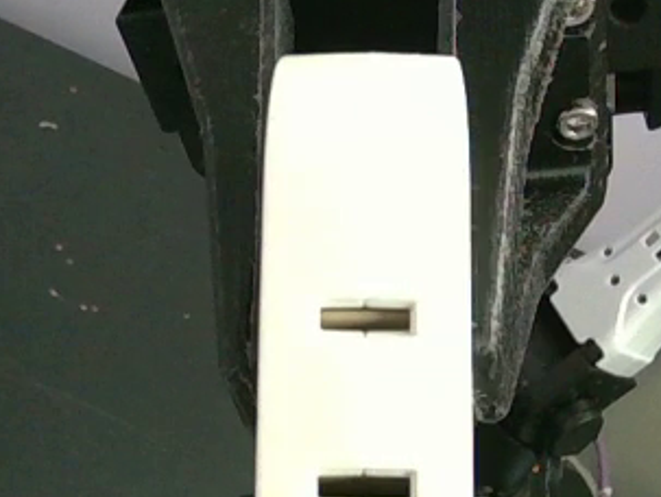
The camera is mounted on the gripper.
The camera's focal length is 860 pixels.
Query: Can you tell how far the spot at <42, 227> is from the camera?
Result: 580 millimetres or so.
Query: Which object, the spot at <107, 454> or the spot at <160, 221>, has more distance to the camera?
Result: The more distant is the spot at <160, 221>.
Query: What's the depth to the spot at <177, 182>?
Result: Around 671 millimetres.
